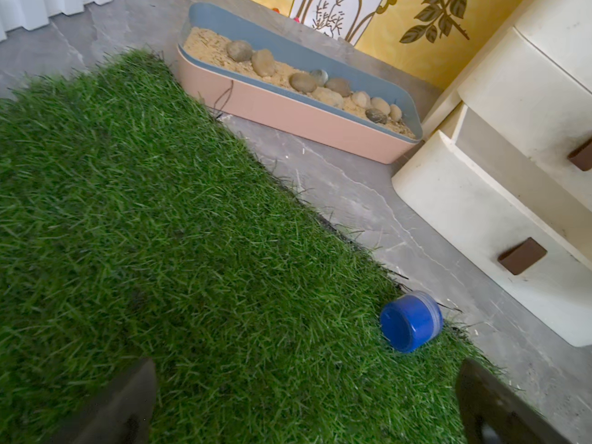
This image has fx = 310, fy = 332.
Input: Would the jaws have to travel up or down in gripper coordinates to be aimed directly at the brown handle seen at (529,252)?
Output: down
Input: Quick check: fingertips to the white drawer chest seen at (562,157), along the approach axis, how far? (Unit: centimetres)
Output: 24.8 centimetres
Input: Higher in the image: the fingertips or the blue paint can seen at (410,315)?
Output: the blue paint can seen at (410,315)
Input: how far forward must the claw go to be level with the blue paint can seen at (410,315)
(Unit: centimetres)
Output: 9.6 centimetres
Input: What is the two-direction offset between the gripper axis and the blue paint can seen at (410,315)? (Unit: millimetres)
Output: 76 millimetres right / 75 millimetres down
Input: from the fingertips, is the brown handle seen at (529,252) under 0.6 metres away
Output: yes
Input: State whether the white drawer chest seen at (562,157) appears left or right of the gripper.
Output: right
